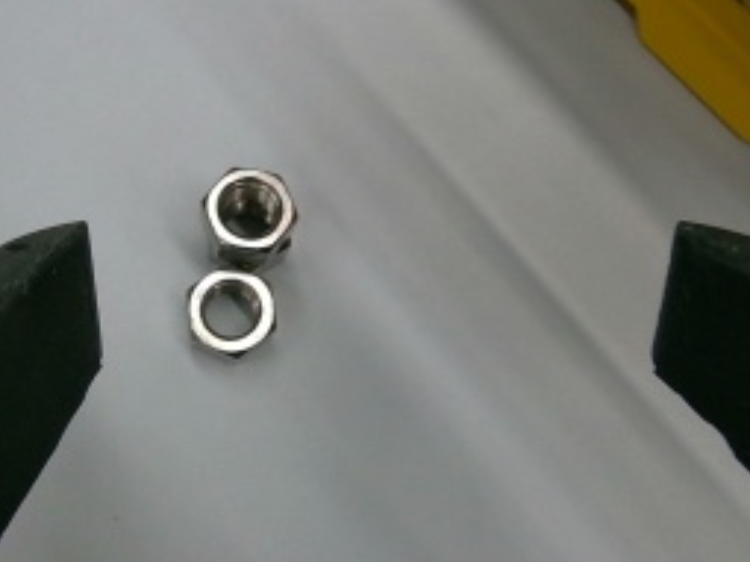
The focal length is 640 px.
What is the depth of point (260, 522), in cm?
14.7
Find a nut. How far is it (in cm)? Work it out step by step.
Pixel: (248, 204)
Edge pixels: (250, 172), (250, 269)
Size in pixels = 269 - 172 = 97 px
Physical size ≈ 2.4 cm
Depth = focal length · physical size / size in pixels = 640 · 2.4 / 97 = 15.8 cm
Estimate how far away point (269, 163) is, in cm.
17.9
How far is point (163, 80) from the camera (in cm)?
18.3
